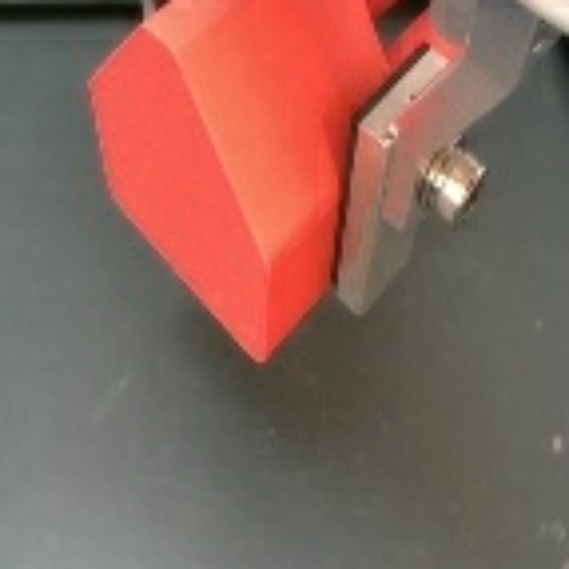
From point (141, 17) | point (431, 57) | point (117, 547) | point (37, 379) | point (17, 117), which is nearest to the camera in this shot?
point (431, 57)

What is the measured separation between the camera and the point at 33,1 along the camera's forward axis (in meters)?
0.247

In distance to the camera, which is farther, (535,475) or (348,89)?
(535,475)

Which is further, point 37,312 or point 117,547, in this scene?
point 37,312

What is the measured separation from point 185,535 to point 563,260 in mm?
142

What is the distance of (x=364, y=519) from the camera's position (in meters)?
0.167

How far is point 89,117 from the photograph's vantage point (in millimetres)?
230

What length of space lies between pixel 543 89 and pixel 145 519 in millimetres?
199

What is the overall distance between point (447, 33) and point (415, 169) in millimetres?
17

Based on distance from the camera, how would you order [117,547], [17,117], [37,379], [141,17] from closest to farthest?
[117,547] → [37,379] → [17,117] → [141,17]

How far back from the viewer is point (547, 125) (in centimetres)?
24.6

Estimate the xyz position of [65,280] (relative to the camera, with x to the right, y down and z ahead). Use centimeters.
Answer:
(-7.0, -0.1, 19.4)

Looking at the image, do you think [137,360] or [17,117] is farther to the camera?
[17,117]

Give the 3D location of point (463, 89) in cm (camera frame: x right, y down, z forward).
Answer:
(2.9, -2.4, 10.2)

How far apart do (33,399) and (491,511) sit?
13.0 centimetres

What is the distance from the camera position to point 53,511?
16.0 cm

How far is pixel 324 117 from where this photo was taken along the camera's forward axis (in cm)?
11.4

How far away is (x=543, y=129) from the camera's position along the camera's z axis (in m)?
0.245

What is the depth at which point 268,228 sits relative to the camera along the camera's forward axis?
4.32 inches

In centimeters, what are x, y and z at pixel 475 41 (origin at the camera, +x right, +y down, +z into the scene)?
(2.9, -2.8, 9.8)

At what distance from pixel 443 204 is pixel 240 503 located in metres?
0.089

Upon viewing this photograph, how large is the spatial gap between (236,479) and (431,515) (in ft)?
0.174

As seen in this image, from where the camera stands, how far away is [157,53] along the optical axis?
106mm
